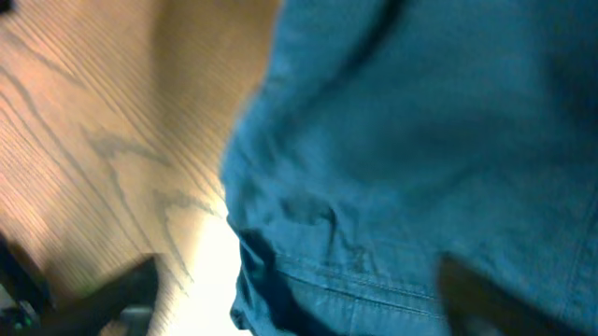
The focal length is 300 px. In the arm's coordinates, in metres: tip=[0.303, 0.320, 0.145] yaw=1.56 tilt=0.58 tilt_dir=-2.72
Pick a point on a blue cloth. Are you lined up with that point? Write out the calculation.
Blue cloth: at (412, 152)
Going straight down, the gripper lands at: (346, 229)
Error right in the picture ≈ 0.048 m
Error up in the picture ≈ 0.058 m
Picture right, in the arm's axes = (cos(yaw), sin(yaw)) = (cos(1.56), sin(1.56)) = (0.011, 1.000)
Picture up, in the arm's axes = (-sin(yaw), cos(yaw)) = (-1.000, 0.011)
Move = error right × picture right + error up × picture up = 0.048 × (0.011, 1.000) + 0.058 × (-1.000, 0.011) = (-0.057, 0.049) m
Goal = tip + move = (0.303, 0.320) + (-0.057, 0.049) = (0.246, 0.369) m
Distance to move = √((-0.057)² + 0.049²) = 0.075 m
Lined up (within 0.02 m)? 0.075 ≥ 0.02, so no
